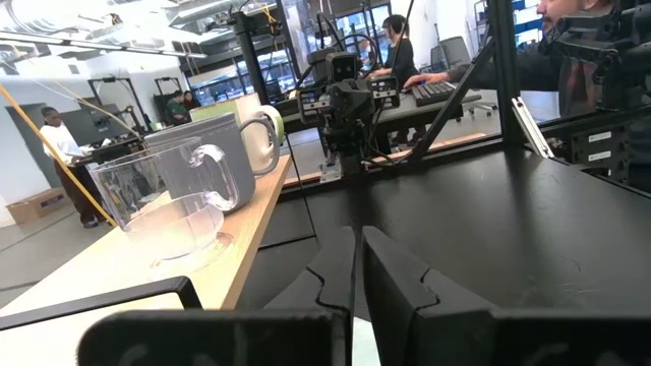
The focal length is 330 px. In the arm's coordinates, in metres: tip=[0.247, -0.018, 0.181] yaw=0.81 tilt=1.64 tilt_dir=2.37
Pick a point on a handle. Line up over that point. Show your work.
Handle: pixel (209, 150)
Going straight down, the gripper lands: below the image
Offset right in the image ≈ -0.083 m
Offset up in the image ≈ 0.112 m
Image right, in the arm's axes = (cos(yaw), sin(yaw)) = (cos(0.81), sin(0.81)) = (0.689, 0.724)
Image up, in the arm's axes = (-sin(yaw), cos(yaw)) = (-0.724, 0.689)
Move = offset right × image right + offset up × image up = -0.083 × (0.689, 0.724) + 0.112 × (-0.724, 0.689) = (-0.138, 0.017) m
Goal = tip + move = (0.247, -0.018) + (-0.138, 0.017) = (0.109, -0.001) m
Distance to move = √((-0.138)² + 0.017²) = 0.139 m
Lined up before the move (within 0.02 m)? 0.139 ≥ 0.02, so no
